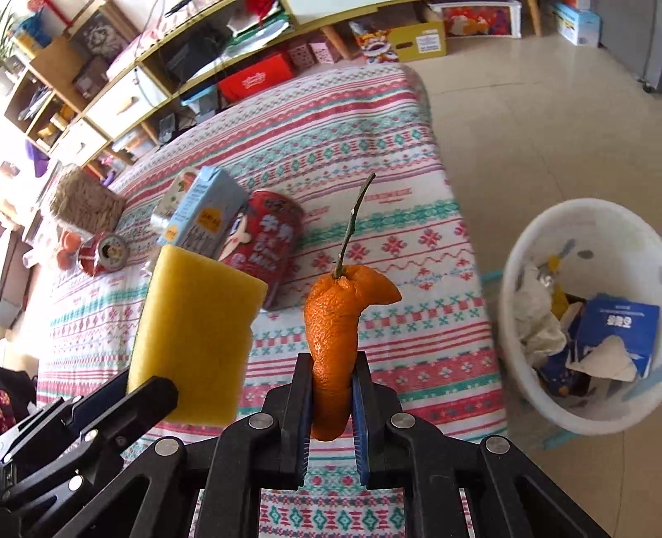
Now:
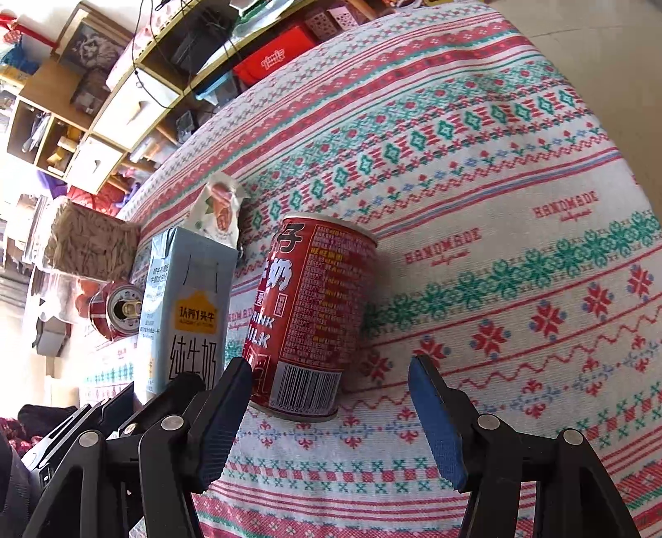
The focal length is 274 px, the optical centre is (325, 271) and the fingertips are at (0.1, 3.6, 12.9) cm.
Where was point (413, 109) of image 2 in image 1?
[315, 140]
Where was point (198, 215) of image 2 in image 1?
[173, 192]
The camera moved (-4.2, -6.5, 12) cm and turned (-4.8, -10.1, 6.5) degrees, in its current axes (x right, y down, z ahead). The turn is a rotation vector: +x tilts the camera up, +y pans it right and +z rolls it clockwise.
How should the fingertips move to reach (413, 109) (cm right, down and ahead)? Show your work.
Match in image 1: (315, 140)
Lens distortion: too large to triangulate
Estimated depth ~ 16.5 cm
Right of the camera ~ 6.3 cm
Down from the camera ~ -11.6 cm
Offset = (right, down, depth) - fingertips = (6.3, -11.6, 16.5) - (0.1, 3.6, 12.9) = (6.2, -15.2, 3.6) cm
Between the fingers? no
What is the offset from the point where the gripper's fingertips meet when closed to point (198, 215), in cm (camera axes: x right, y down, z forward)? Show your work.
Match in image 1: (173, 192)
Lens distortion: too large to triangulate
Estimated depth ~ 24.0 cm
Right of the camera ~ -12.2 cm
Down from the camera ~ -5.4 cm
Offset = (right, down, depth) - fingertips = (-12.2, -5.4, 24.0) - (0.1, 3.6, 12.9) = (-12.3, -9.0, 11.1) cm
Between the fingers? no
